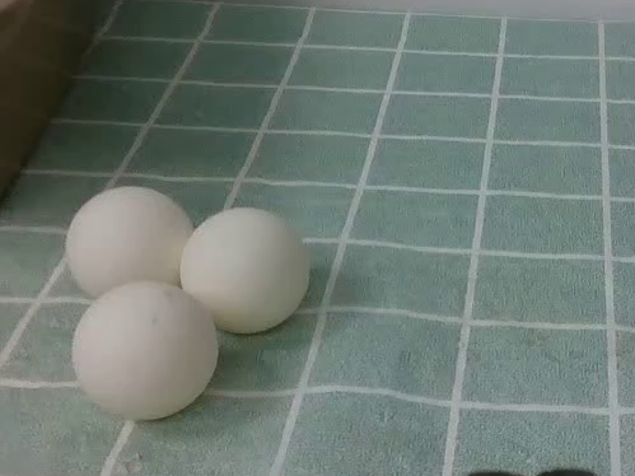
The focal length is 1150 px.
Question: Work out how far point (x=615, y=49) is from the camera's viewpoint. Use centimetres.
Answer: 54cm

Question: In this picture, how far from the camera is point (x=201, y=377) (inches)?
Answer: 14in

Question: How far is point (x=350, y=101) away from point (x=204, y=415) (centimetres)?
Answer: 20cm

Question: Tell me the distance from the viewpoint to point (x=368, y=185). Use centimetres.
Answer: 46cm

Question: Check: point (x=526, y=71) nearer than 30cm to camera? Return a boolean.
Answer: false

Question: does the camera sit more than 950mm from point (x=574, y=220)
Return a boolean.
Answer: false

